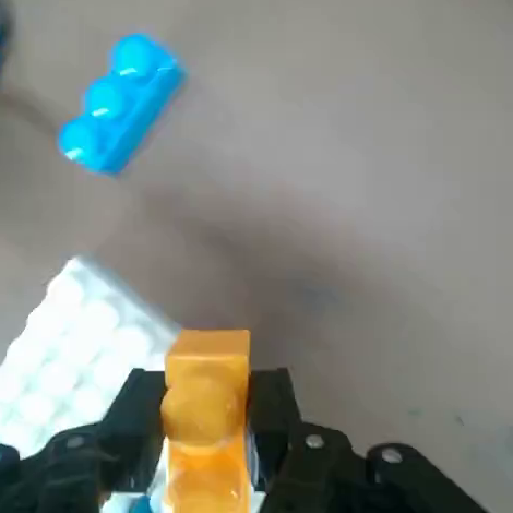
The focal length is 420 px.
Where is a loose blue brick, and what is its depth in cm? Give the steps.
Position in the image: (118, 102)
Opposite edges: (83, 166), (161, 44)
Size in pixels = √((161 − 83)² + (166 − 44)²) = 145 px
Actual size ≈ 9.7 cm
Distance from the camera = focal length × actual size ÷ size in pixels = 420 × 9.7 ÷ 145 = 28.1 cm
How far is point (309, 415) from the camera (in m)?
0.343
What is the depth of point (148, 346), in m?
0.312
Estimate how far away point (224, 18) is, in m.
0.310
